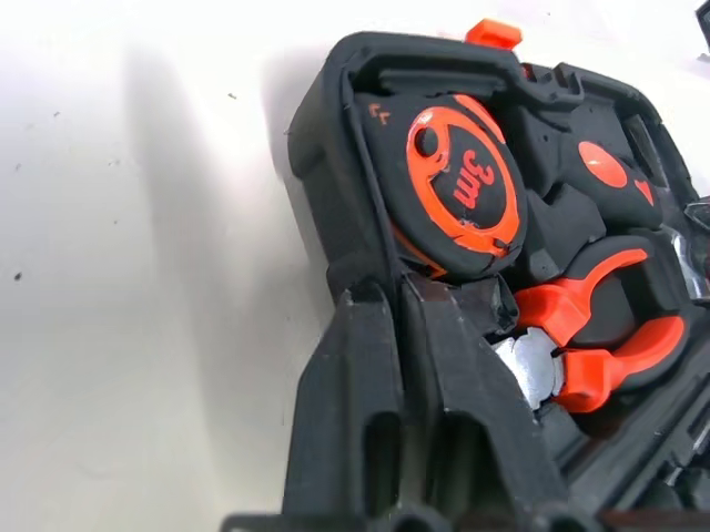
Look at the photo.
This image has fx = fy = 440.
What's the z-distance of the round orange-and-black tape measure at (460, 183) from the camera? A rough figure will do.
12 cm
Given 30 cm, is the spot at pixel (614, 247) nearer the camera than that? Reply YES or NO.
YES
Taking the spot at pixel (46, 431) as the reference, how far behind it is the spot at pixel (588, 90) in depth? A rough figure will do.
12 cm
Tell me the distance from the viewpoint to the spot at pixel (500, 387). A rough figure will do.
6 cm
